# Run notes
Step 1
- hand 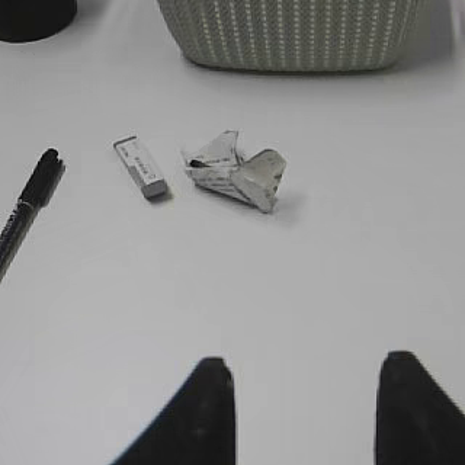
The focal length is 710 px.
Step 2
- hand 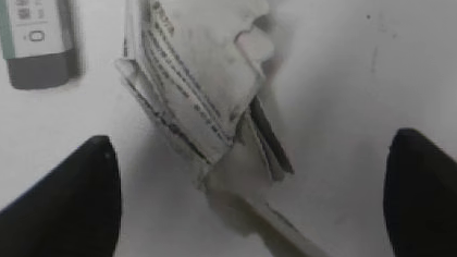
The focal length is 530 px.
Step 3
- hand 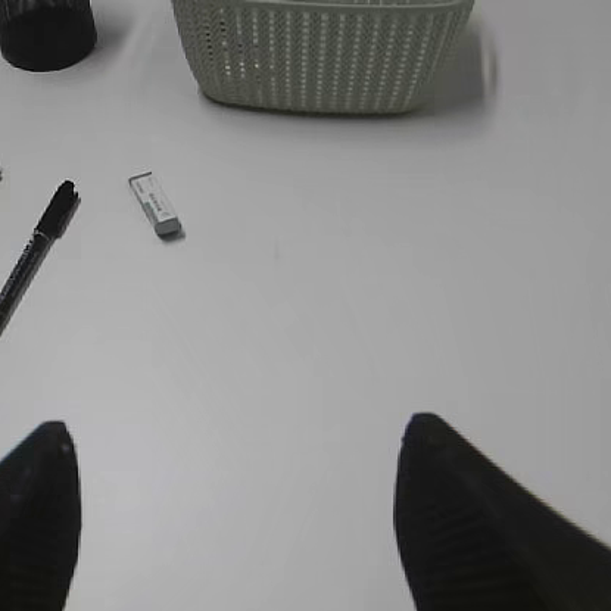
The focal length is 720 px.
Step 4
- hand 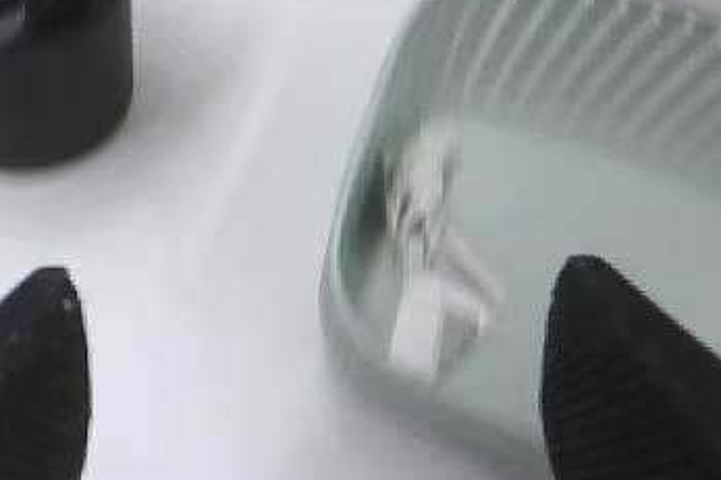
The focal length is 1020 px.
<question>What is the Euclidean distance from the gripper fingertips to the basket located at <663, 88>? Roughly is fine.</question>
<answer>~26 centimeters</answer>
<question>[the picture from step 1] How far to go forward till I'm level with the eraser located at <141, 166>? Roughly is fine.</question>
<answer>~35 centimeters</answer>
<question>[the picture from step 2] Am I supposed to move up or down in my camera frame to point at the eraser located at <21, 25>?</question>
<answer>Up</answer>
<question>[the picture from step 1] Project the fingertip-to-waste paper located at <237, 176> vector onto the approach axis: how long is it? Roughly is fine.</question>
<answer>~33 centimeters</answer>
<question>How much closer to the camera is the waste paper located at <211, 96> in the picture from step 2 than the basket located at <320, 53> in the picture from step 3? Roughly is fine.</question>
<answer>33 centimeters</answer>
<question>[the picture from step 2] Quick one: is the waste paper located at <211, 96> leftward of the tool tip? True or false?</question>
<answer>True</answer>
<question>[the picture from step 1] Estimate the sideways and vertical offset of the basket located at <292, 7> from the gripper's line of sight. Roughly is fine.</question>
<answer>0 centimeters to the left and 3 centimeters up</answer>
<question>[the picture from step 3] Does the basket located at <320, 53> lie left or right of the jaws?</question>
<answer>Right</answer>
